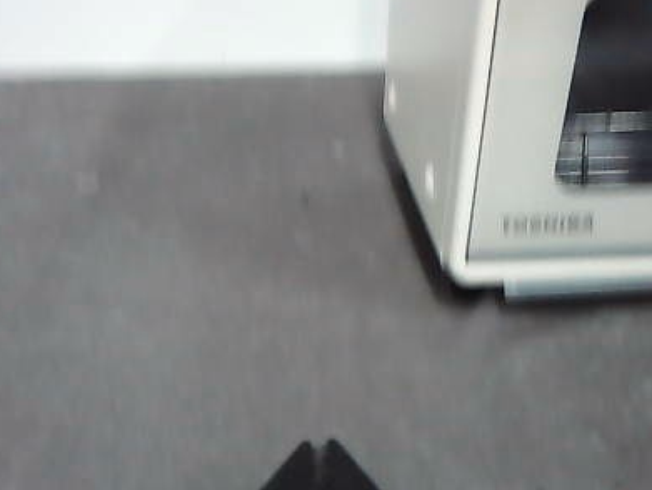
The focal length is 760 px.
Input: What is the direct line distance between point (x=509, y=222) and point (x=622, y=360)? Use millimetres.
Output: Around 81 millimetres
Input: What is the direct line distance between point (x=19, y=47) and point (x=452, y=424)? Use millimetres.
Output: Around 566 millimetres
Input: What is the direct line distance between point (x=346, y=244) and point (x=94, y=319)? Use millimetres.
Output: Around 144 millimetres
Input: What is the distance between the camera and point (x=452, y=424)? Use millimetres.
Output: Around 303 millimetres
Input: i need the depth for point (x=19, y=47)
Use millimetres.
Output: Around 691 millimetres
Input: Give me the depth of point (x=295, y=467). Use millimetres.
Output: Around 109 millimetres
Input: How far from the camera would you say point (x=346, y=244) is? Use millimetres.
Output: Around 431 millimetres
Input: Point (x=622, y=360) is how far from the camera? Use millimetres.
Output: Around 339 millimetres
